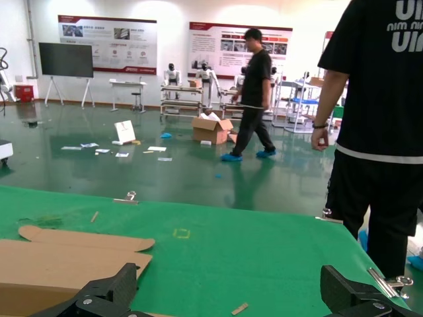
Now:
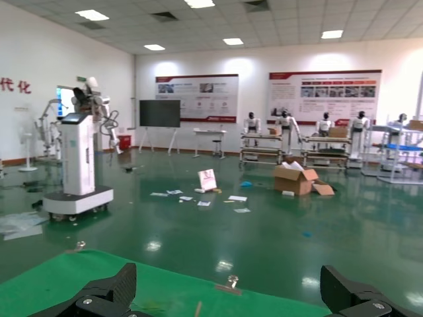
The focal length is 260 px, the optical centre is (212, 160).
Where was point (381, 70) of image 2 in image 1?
[291, 29]
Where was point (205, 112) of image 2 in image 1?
[121, 62]
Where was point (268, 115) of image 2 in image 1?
[189, 67]
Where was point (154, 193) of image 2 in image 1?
[65, 147]
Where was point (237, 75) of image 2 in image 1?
[155, 22]
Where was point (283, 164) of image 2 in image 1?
[202, 115]
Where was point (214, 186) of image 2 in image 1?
[133, 138]
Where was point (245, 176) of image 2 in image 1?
[166, 129]
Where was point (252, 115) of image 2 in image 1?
[172, 66]
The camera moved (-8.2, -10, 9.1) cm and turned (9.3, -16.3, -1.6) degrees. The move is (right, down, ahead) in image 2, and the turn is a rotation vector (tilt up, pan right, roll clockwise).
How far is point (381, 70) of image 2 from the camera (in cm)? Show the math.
Same point in image 1: (291, 29)
Lens distortion: small
Without the rotation = (291, 29) rotated by (-9.3, 16.3, 1.6) degrees = (376, 68)
Shift in x = 376 - 381 = -5 px, too small to triangulate
Depth by eye ≈ 699.8 cm
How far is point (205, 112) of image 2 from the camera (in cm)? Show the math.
Same point in image 1: (121, 62)
Lens distortion: small
Without the rotation = (121, 62) rotated by (-9.3, 16.3, 1.6) degrees = (203, 111)
Shift in x = 203 - 205 = -2 px, too small to triangulate
Depth by eye ≈ 833.5 cm
